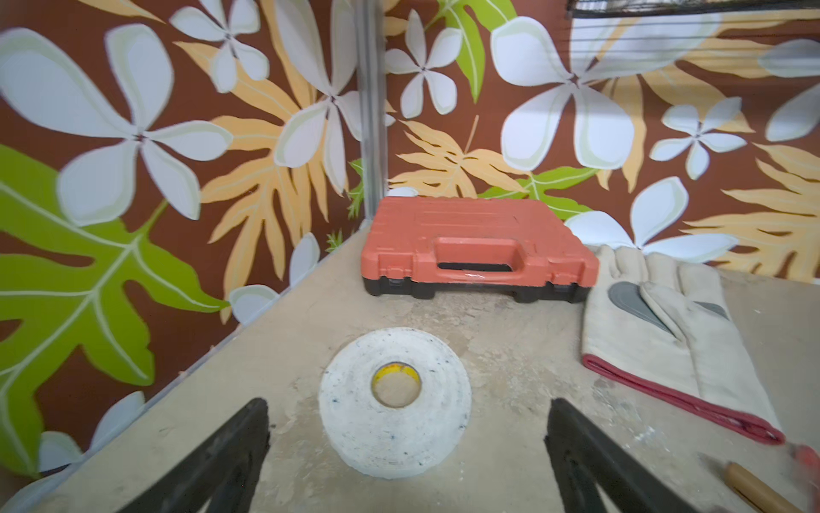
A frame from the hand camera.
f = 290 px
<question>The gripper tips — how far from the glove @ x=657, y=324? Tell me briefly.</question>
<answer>32.7 cm, roughly.</answer>
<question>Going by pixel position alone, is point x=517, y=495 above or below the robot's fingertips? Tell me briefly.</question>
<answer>In the photo, point x=517, y=495 is below the robot's fingertips.</answer>
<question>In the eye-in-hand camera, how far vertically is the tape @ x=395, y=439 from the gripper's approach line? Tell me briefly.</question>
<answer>Move 11.2 cm down.</answer>
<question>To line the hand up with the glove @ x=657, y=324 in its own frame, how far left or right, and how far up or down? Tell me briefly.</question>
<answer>The gripper should go 25.7 cm right and 10.7 cm down.</answer>
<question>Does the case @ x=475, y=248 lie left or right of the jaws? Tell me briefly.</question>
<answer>I'd say right.</answer>
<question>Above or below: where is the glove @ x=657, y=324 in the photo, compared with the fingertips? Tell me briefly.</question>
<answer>In the photo, the glove @ x=657, y=324 is above the fingertips.</answer>
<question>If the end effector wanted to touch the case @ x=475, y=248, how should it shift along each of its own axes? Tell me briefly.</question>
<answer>You'd move 7.9 cm right, 6.0 cm down and 24.3 cm forward.</answer>
